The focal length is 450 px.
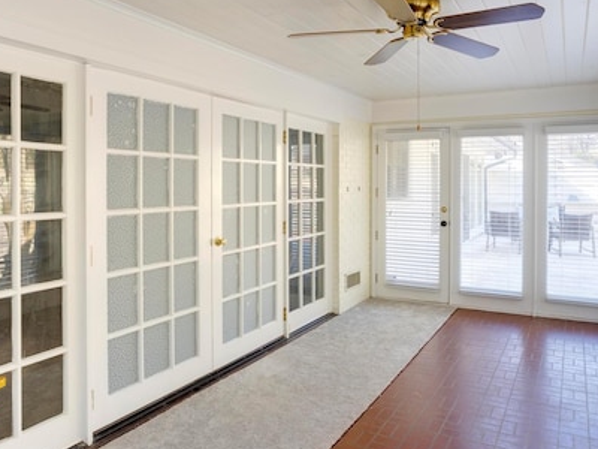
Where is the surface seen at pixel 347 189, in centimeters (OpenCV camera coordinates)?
(58, -41, 516)

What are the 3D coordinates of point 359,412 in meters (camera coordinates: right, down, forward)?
(0.41, 1.22, 2.99)

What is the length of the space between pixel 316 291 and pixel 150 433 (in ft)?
7.78

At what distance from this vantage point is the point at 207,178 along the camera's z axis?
11.6 ft

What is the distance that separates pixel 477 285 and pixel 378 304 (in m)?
1.20

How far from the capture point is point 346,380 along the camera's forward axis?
11.3 ft

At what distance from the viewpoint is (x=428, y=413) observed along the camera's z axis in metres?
2.91

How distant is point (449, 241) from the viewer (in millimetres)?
5237

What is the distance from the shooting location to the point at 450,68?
12.7ft

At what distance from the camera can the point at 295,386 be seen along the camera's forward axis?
3.38 m

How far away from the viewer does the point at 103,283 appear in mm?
2884

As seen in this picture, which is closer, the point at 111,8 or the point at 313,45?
the point at 111,8

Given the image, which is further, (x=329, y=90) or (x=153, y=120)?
(x=329, y=90)

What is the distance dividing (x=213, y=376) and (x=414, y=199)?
10.1 feet

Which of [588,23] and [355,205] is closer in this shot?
[588,23]

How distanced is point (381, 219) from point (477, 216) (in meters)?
1.19

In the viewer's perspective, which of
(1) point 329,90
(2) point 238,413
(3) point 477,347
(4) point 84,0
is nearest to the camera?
(4) point 84,0

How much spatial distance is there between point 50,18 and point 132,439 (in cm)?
234

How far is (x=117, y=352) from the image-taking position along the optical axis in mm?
3019

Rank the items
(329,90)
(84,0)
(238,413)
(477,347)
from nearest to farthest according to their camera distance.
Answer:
1. (84,0)
2. (238,413)
3. (477,347)
4. (329,90)

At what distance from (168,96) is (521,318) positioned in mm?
4131

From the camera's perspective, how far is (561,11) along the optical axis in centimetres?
251

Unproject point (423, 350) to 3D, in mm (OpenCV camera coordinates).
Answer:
(1120, 1119, 3948)
